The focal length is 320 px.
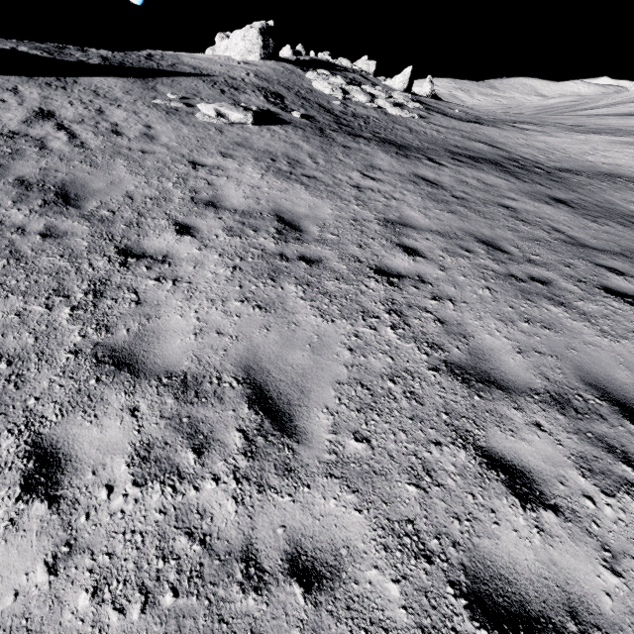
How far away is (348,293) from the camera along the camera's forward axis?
15.7 feet

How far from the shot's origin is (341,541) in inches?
95.8

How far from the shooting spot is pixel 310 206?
7008 mm

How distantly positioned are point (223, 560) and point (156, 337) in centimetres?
248

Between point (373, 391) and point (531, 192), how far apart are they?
10706 mm

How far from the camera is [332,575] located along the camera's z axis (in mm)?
2281

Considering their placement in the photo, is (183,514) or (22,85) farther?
(22,85)

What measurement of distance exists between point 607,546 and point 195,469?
345 cm

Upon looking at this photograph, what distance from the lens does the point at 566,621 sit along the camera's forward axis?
7.20 feet

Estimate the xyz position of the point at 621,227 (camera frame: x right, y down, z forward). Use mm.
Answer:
(8356, -2459, 8695)

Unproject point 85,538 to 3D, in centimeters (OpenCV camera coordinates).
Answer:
(-171, 164, 234)

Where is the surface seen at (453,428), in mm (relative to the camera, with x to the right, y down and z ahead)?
(1393, 1140, 3242)

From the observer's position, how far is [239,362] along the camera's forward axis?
3.62 meters

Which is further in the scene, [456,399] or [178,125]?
[178,125]

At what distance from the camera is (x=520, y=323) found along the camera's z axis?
4.63 m

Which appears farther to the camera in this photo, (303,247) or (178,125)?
(178,125)

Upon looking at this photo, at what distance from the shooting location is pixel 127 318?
4.00 m

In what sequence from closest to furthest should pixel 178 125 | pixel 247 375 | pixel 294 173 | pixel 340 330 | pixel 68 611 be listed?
pixel 68 611 → pixel 247 375 → pixel 340 330 → pixel 294 173 → pixel 178 125

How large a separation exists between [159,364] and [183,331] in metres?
0.52

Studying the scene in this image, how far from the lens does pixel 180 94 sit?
41.4ft

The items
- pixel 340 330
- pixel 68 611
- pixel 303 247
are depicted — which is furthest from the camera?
pixel 303 247

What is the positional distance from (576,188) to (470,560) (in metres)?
14.3

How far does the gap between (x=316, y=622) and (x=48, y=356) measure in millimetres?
3642
